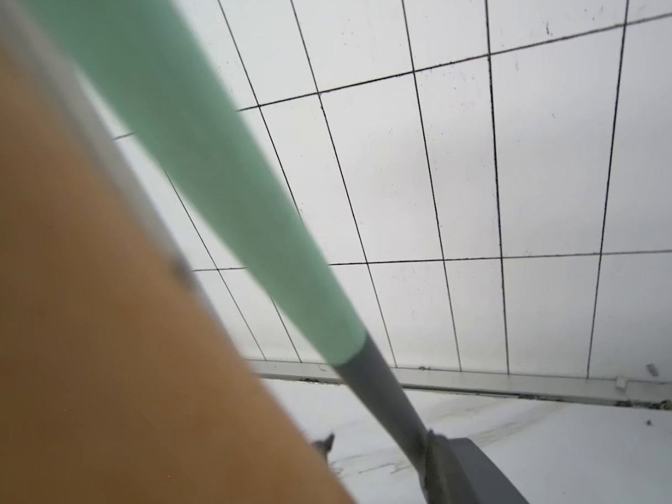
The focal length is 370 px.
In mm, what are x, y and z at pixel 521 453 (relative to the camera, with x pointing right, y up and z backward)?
(165, -167, -316)

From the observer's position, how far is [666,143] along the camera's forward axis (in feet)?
0.743

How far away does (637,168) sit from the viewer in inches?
9.47

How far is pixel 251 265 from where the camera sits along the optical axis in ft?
0.192

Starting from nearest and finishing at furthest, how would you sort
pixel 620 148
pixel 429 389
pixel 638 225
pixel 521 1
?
1. pixel 521 1
2. pixel 620 148
3. pixel 638 225
4. pixel 429 389

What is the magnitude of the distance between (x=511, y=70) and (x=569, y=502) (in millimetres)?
309

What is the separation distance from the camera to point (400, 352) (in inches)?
17.00

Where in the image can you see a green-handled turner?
(215, 156)

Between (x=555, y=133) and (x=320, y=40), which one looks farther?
(x=320, y=40)

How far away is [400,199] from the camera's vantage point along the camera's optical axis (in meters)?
0.321

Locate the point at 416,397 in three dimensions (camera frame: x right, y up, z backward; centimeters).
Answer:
(8.7, -14.6, -39.3)

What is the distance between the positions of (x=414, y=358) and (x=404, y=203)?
0.190 metres

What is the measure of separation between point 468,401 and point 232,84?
1.161 feet

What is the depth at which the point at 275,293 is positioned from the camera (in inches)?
2.46

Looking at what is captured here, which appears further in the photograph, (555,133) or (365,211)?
(365,211)

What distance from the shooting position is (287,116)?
31.7 cm

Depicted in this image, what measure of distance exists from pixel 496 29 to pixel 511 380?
31.8cm

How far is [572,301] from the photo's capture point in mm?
315
